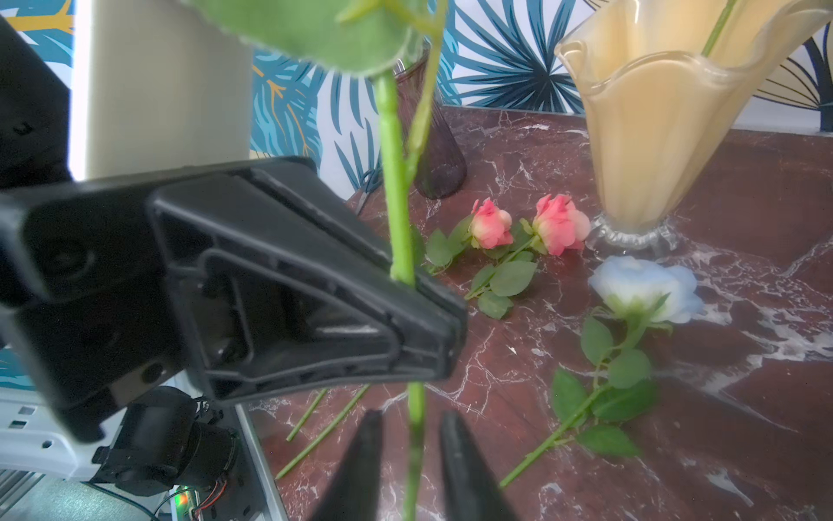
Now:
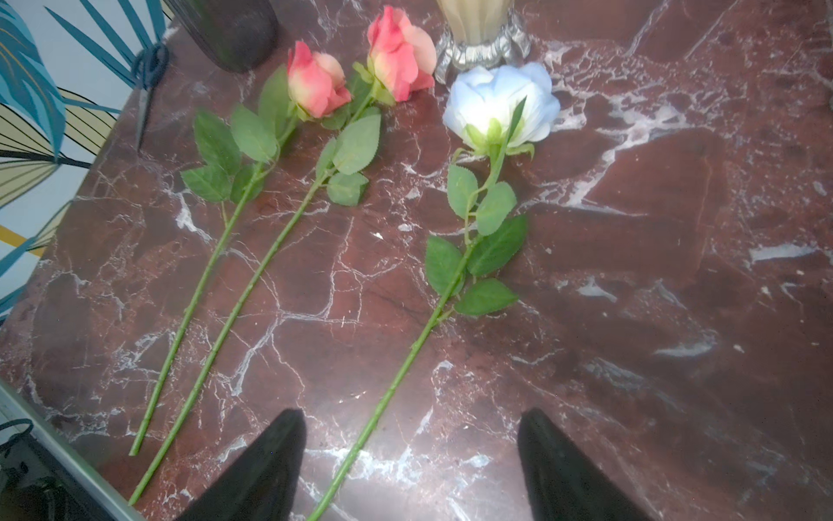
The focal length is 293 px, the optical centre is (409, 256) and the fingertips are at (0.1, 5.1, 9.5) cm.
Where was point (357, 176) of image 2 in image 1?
[505, 299]
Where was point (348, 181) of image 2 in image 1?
[496, 299]
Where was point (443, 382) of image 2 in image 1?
[550, 502]
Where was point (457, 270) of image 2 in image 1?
[580, 406]
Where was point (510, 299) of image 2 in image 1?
[632, 453]
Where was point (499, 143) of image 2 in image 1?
[639, 315]
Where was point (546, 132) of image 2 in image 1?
[686, 318]
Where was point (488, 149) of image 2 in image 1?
[627, 316]
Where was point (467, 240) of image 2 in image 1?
[595, 384]
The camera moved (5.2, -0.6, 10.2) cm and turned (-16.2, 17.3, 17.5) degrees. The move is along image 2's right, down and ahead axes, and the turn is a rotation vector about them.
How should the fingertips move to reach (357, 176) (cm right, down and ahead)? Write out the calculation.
In image 1: (505, 299)
Lens distortion: small
Corrected for the turn = (505, 299) rotated by (16.2, -17.3, -17.5) degrees = (410, 200)
Parallax in x = 410 - 357 = 53 px
Pixels from centre = 410 - 409 = 1 px
Depth = (focal length × move right - pixels from centre × move ahead) / parallax = (293 × 5.2 - 1 × 10.2) / 53 = (1523.6 - 10.2) / 53 = 1513.4 / 53 = 28.6 cm
Right of the camera ≈ -5.0 cm
Down from the camera ≈ -7.2 cm
From the fingertips = (right, down, depth) - fingertips = (-5.0, -7.2, 28.6) - (0.1, 5.1, 9.5) = (-5.1, -12.3, 19.1) cm
Is that point where the fingertips would close? no
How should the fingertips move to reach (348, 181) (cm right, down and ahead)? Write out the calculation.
In image 1: (496, 299)
Lens distortion: small
Corrected for the turn = (496, 299) rotated by (16.2, -17.3, -17.5) degrees = (402, 202)
Parallax in x = 402 - 348 = 54 px
Pixels from centre = 402 - 409 = -7 px
Depth = (focal length × move right - pixels from centre × move ahead) / parallax = (293 × 5.2 - (-7) × 10.2) / 54 = (1523.6 - (-71.4)) / 54 = 1595 / 54 = 29.5 cm
Right of the camera ≈ -6.1 cm
Down from the camera ≈ -7.0 cm
From the fingertips = (right, down, depth) - fingertips = (-6.1, -7.0, 29.5) - (0.1, 5.1, 9.5) = (-6.2, -12.1, 20.0) cm
Is that point where the fingertips would close? no
